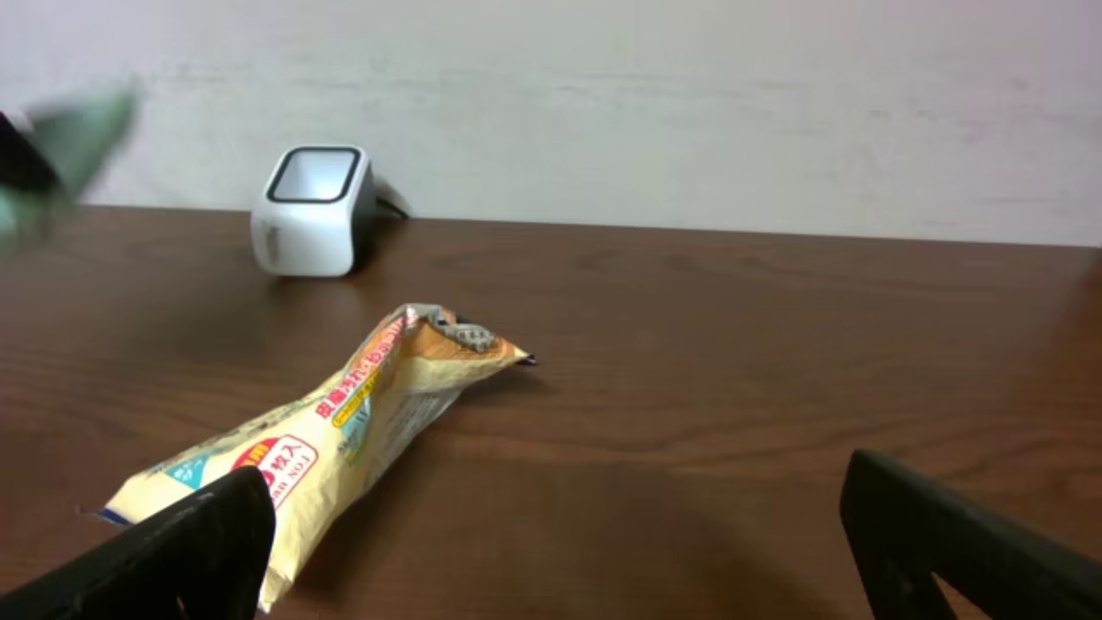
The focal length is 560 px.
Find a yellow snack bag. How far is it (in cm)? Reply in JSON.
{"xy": [322, 445], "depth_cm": 23.4}
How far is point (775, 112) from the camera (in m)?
0.540
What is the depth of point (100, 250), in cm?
53.7
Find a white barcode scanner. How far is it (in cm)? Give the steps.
Location: (315, 207)
Opposite edges: (253, 211), (372, 211)
Span in pixels = 372 - 253 = 119 px
True span: about 10.1 cm
Distance = focal length * true span / span in pixels = 560 * 10.1 / 119 = 47.5 cm
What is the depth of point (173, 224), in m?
0.592
